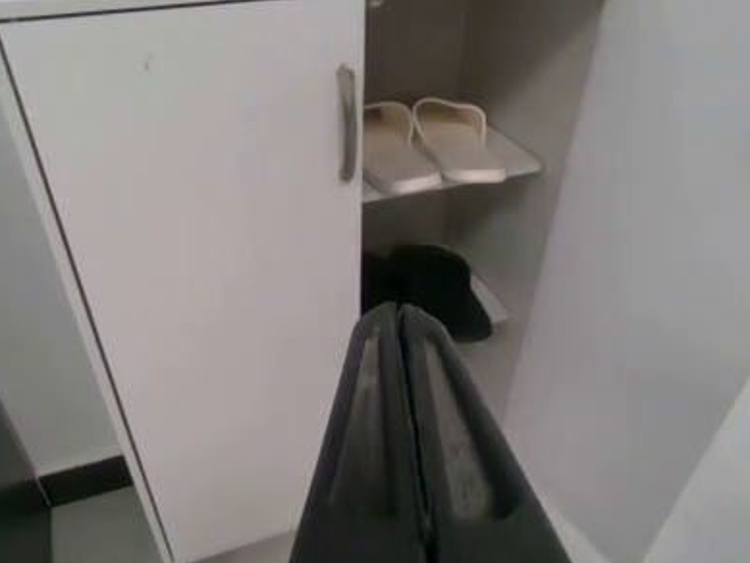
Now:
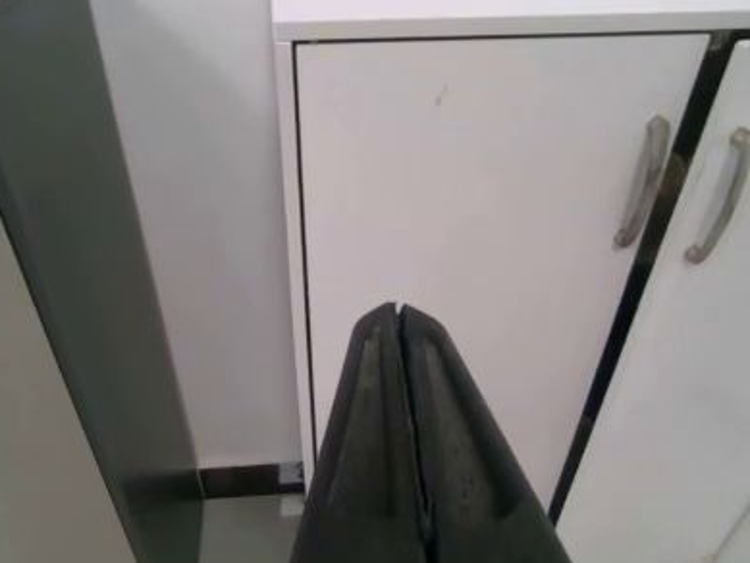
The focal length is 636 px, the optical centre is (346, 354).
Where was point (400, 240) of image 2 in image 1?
[147, 200]
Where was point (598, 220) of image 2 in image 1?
[320, 159]
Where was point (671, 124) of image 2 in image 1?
[355, 71]
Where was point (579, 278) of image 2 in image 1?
[319, 215]
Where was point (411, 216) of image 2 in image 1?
[151, 177]
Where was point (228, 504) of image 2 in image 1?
[78, 507]
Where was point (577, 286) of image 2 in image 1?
[320, 222]
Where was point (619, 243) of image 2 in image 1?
[344, 178]
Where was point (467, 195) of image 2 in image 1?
[197, 151]
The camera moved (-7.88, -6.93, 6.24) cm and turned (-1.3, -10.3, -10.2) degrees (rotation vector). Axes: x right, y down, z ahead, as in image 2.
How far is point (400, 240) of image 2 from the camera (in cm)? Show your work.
In image 1: (147, 200)
Lens distortion: small
Without the rotation = (147, 200) rotated by (1.3, 10.3, 10.2) degrees = (296, 168)
Disparity in x = 296 − 400 = -104 px
Pixels from centre = 296 − 346 = -50 px
Depth = (focal length × move right − pixels from centre × move ahead) / disparity = (636 × (-7.88) − (-50) × 6.24) / (-104) = (-5011.68 − (-312)) / (-104) = -4699.68 / (-104) = 45.2 cm
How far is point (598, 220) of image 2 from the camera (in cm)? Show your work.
In image 1: (320, 159)
Lens distortion: small
Without the rotation = (320, 159) rotated by (1.3, 10.3, 10.2) degrees = (472, 149)
Disparity in x = 472 − 598 = -126 px
Pixels from centre = 472 − 346 = 126 px
Depth = (focal length × move right − pixels from centre × move ahead) / disparity = (636 × (-7.88) − 126 × 6.24) / (-126) = (-5011.68 − 786.24) / (-126) = -5797.92 / (-126) = 46.0 cm
